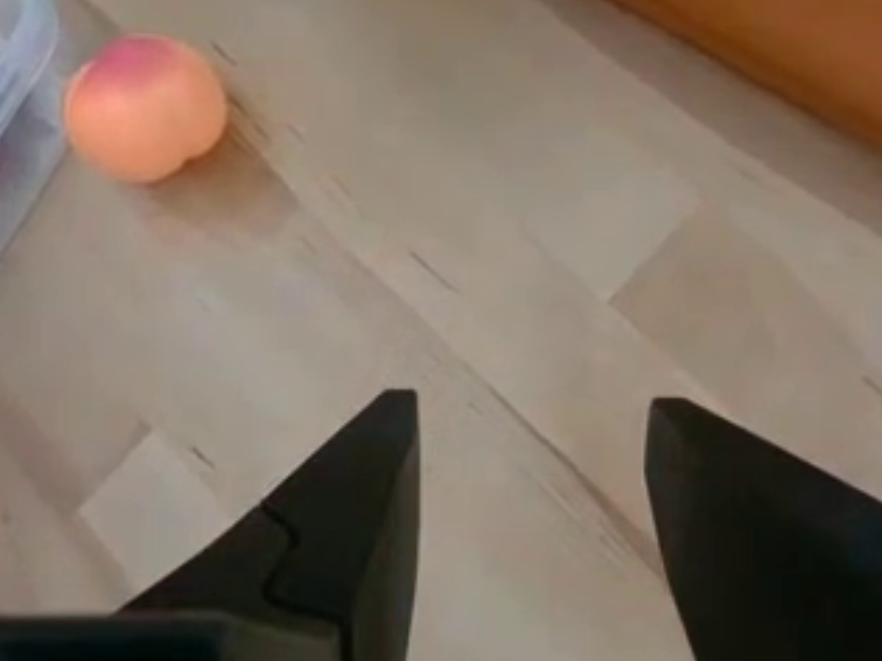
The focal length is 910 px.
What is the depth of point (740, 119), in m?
0.31
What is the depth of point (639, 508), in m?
0.29
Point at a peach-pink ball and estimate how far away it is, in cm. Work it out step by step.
Position in the image: (144, 93)
Endpoints: (65, 109), (225, 109)
Span in pixels = 225 - 65 = 160 px
Actual span: about 5.2 cm
Depth = focal length * actual span / span in pixels = 910 * 5.2 / 160 = 29.6 cm
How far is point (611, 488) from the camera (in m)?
0.29
